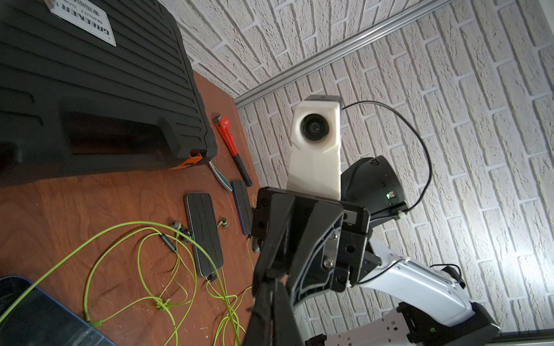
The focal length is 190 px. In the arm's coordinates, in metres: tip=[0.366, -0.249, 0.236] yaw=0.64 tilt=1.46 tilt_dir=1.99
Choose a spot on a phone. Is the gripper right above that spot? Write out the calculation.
Phone: at (199, 206)
Going straight down, the gripper lands at: (40, 337)
Error right in the picture ≈ 0.106 m
Error up in the picture ≈ 0.218 m
Picture right, in the arm's axes = (cos(yaw), sin(yaw)) = (cos(0.64), sin(0.64)) = (0.802, 0.597)
Picture up, in the arm's axes = (-sin(yaw), cos(yaw)) = (-0.597, 0.802)
Move = error right × picture right + error up × picture up = 0.106 × (0.802, 0.597) + 0.218 × (-0.597, 0.802) = (-0.045, 0.238) m
Goal = tip + move = (0.366, -0.249) + (-0.045, 0.238) = (0.321, -0.011) m
Length of the move = √((-0.045)² + 0.238²) = 0.242 m
Lined up (within 0.02 m)? 0.242 ≥ 0.02, so no
